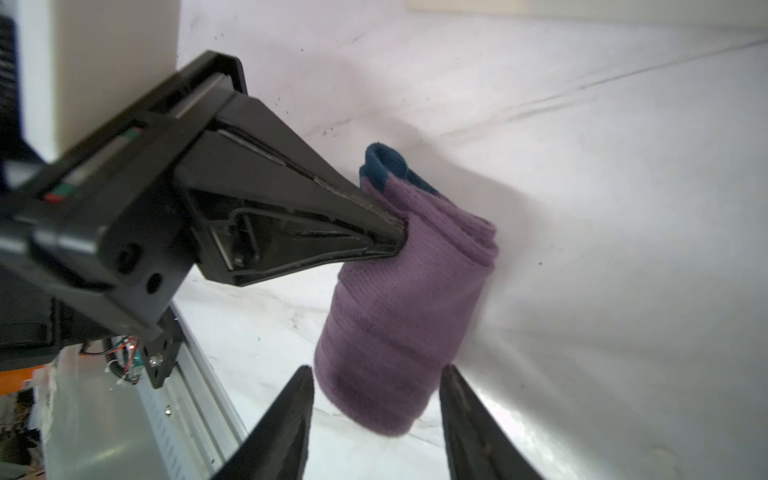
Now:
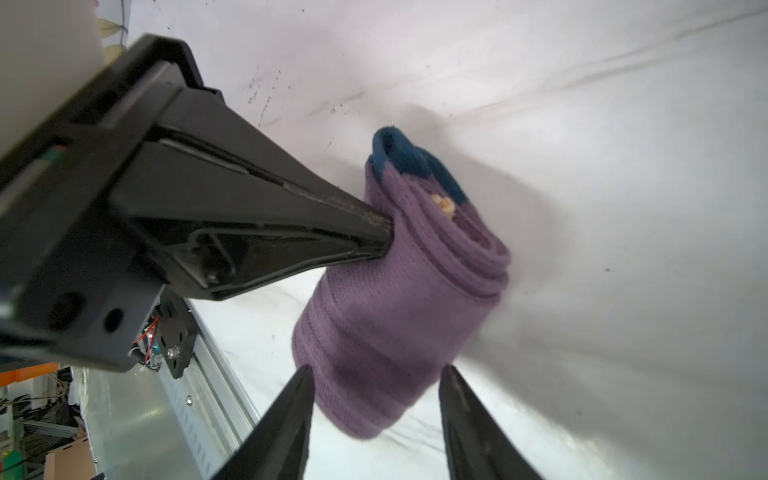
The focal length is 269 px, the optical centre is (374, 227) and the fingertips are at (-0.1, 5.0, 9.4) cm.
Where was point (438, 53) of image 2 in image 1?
[412, 89]
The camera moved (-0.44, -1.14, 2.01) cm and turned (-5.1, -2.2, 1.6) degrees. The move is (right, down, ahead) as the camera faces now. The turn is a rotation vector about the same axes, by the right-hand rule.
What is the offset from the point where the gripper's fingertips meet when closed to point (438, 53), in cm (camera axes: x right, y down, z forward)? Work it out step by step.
Match in image 1: (412, 89)
Lens distortion: small
Corrected for the turn = (412, 89) rotated by (5.1, 2.2, -1.6) degrees = (420, 55)
Parallax in x = 420 - 438 = -18 px
Pixels from centre = 420 - 374 = 46 px
Depth = (focal length * move right - pixels from centre * move ahead) / parallax = (269 * (-0.44) - 46 * 2.01) / (-18) = (-118.36 - 92.46) / (-18) = -210.82 / (-18) = 11.7 cm
Right of the camera ~ 2.8 cm
Down from the camera ~ -7.1 cm
From the fingertips = (right, down, depth) - fingertips = (2.8, -7.1, 11.7) - (-0.1, 5.0, 9.4) = (2.9, -12.1, 2.3) cm
Would the fingertips close on that exact spot? no
